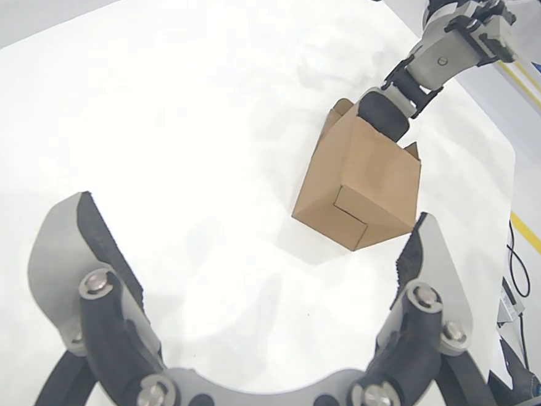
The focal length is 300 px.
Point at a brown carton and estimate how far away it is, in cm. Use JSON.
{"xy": [358, 195], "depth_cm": 24.0}
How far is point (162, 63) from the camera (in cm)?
29.2
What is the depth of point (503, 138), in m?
0.59
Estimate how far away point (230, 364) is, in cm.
22.1
